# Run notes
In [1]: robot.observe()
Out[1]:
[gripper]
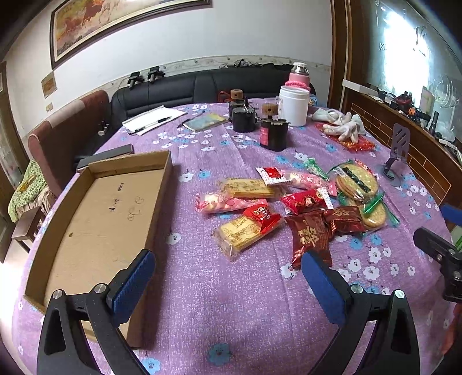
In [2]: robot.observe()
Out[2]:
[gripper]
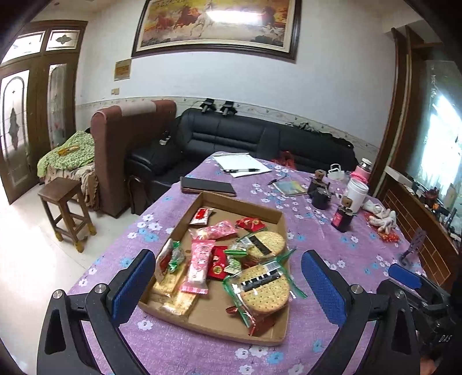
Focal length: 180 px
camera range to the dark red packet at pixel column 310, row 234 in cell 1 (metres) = 0.182
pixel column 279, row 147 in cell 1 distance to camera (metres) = 0.337
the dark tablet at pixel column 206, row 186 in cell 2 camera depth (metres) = 0.502
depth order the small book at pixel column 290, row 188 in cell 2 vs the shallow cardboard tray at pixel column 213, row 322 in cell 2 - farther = small book
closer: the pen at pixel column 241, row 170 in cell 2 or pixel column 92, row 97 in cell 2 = pen at pixel column 241, row 170 in cell 2
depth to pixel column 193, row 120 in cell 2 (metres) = 1.536
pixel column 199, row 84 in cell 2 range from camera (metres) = 1.571
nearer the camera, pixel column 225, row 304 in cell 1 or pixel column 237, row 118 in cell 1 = pixel column 225, row 304 in cell 1
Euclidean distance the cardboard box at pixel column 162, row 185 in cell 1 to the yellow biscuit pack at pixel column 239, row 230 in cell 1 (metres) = 0.123
